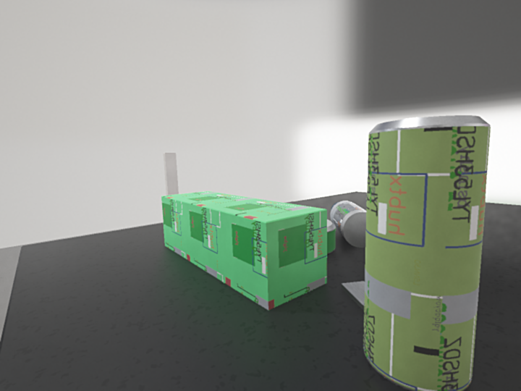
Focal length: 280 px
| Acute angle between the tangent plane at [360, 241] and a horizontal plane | 90° |
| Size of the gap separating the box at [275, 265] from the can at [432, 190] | 7.0 cm |
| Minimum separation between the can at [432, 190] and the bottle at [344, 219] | 18.0 cm |
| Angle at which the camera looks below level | 8° |
